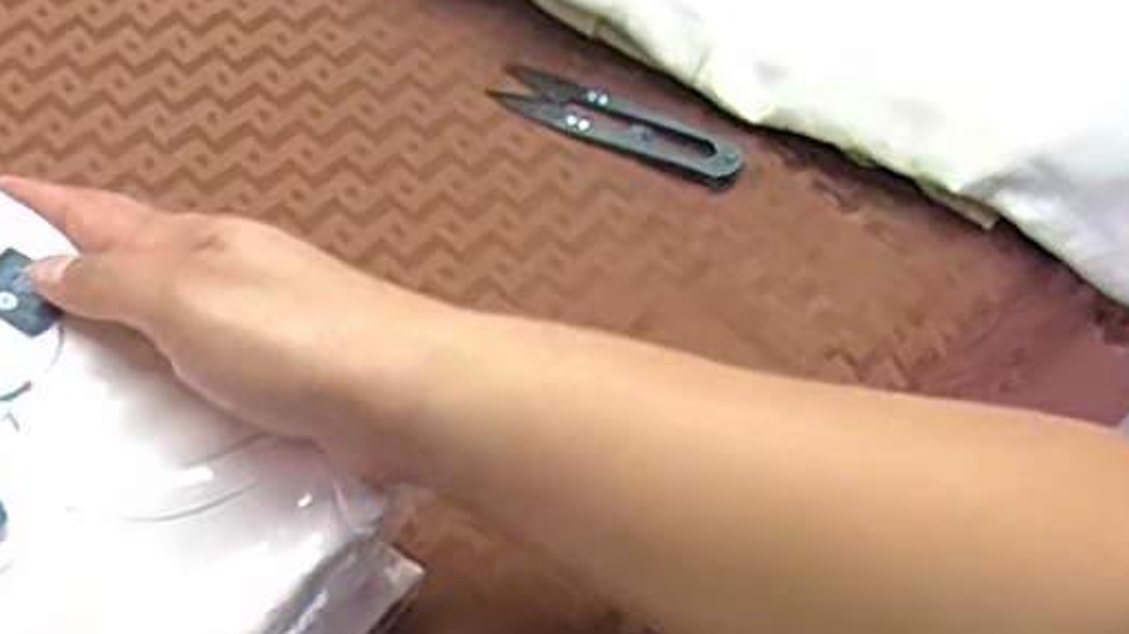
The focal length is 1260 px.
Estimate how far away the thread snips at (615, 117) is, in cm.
48.5
